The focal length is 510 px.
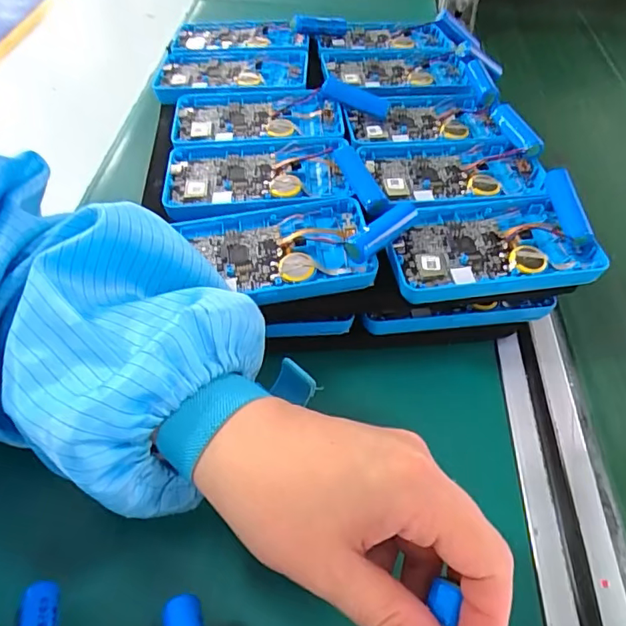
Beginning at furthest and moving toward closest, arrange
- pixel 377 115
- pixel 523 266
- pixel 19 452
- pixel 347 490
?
pixel 377 115, pixel 523 266, pixel 19 452, pixel 347 490

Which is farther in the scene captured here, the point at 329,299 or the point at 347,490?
the point at 329,299

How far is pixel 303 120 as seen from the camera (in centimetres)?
37.3

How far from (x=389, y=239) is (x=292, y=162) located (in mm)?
91

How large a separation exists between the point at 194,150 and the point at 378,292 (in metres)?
0.165

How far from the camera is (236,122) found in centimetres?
36.7

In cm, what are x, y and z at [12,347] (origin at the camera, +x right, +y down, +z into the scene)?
(-11.3, 1.3, 19.0)

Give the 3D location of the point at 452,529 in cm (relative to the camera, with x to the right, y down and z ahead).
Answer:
(4.5, 6.9, 16.2)

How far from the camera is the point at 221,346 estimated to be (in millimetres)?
197

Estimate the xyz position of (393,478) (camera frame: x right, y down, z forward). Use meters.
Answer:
(0.026, 0.053, 0.163)

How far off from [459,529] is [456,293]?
144 millimetres

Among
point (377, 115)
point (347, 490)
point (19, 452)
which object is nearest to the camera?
point (347, 490)

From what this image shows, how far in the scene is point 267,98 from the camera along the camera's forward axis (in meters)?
0.381

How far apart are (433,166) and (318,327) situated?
13.8 centimetres

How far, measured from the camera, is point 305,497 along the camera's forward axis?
16.5cm

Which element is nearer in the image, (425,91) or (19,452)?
(19,452)

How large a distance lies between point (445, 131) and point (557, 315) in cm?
15.2

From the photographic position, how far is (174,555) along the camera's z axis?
23.7 cm

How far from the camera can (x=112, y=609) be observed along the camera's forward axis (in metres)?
0.226

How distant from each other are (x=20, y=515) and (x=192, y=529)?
0.084 m

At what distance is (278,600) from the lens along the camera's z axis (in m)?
0.233

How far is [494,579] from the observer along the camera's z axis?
0.539 ft

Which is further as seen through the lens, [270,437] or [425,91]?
[425,91]
